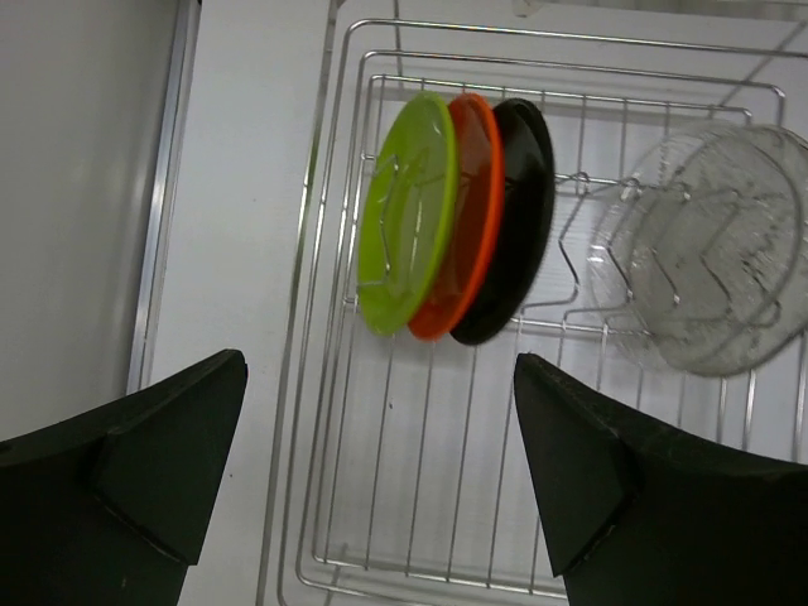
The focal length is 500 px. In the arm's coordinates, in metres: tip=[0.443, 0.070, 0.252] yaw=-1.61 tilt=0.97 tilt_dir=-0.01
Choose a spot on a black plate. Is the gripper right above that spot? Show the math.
Black plate: at (523, 129)
Spot straight below the gripper: (401, 356)
Error right in the picture ≈ 0.069 m
Error up in the picture ≈ 0.124 m
Picture right, in the arm's axes = (cos(yaw), sin(yaw)) = (cos(-1.61), sin(-1.61)) = (-0.039, -0.999)
Picture up, in the arm's axes = (-sin(yaw), cos(yaw)) = (0.999, -0.039)
Move = error right · picture right + error up · picture up = 0.069 · (-0.039, -0.999) + 0.124 · (0.999, -0.039) = (0.121, -0.074) m
Goal = tip + move = (0.443, 0.070) + (0.121, -0.074) = (0.564, -0.004) m
Length of the move = √(0.121² + (-0.074)²) = 0.142 m
Lined up (within 0.02 m)? 0.142 ≥ 0.02, so no
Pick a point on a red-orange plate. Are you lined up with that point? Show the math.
Red-orange plate: at (481, 192)
Spot straight below the gripper: (401, 356)
Error right in the picture ≈ 0.045 m
Error up in the picture ≈ 0.084 m
Picture right, in the arm's axes = (cos(yaw), sin(yaw)) = (cos(-1.61), sin(-1.61)) = (-0.039, -0.999)
Picture up, in the arm's axes = (-sin(yaw), cos(yaw)) = (0.999, -0.039)
Move = error right · picture right + error up · picture up = 0.045 · (-0.039, -0.999) + 0.084 · (0.999, -0.039) = (0.082, -0.048) m
Goal = tip + move = (0.443, 0.070) + (0.082, -0.048) = (0.525, 0.022) m
Length of the move = √(0.082² + (-0.048)²) = 0.095 m
Lined up (within 0.02 m)? 0.095 ≥ 0.02, so no
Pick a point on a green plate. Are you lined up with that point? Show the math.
Green plate: at (408, 220)
Spot straight below the gripper: (401, 356)
Error right in the picture ≈ 0.007 m
Error up in the picture ≈ 0.078 m
Picture right, in the arm's axes = (cos(yaw), sin(yaw)) = (cos(-1.61), sin(-1.61)) = (-0.039, -0.999)
Picture up, in the arm's axes = (-sin(yaw), cos(yaw)) = (0.999, -0.039)
Move = error right · picture right + error up · picture up = 0.007 · (-0.039, -0.999) + 0.078 · (0.999, -0.039) = (0.078, -0.010) m
Goal = tip + move = (0.443, 0.070) + (0.078, -0.010) = (0.521, 0.060) m
Length of the move = √(0.078² + (-0.010)²) = 0.079 m
Lined up (within 0.02 m)? 0.079 ≥ 0.02, so no
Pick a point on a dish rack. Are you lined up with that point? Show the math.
Dish rack: at (402, 504)
Spot straight below the gripper: (401, 356)
Error right in the picture ≈ 0.001 m
Error up in the picture ≈ -0.114 m
Picture right, in the arm's axes = (cos(yaw), sin(yaw)) = (cos(-1.61), sin(-1.61)) = (-0.039, -0.999)
Picture up, in the arm's axes = (-sin(yaw), cos(yaw)) = (0.999, -0.039)
Move = error right · picture right + error up · picture up = 0.001 · (-0.039, -0.999) + (-0.114) · (0.999, -0.039) = (-0.114, 0.003) m
Goal = tip + move = (0.443, 0.070) + (-0.114, 0.003) = (0.329, 0.073) m
Length of the move = √((-0.114)² + 0.003²) = 0.114 m
Lined up (within 0.02 m)? 0.114 ≥ 0.02, so no
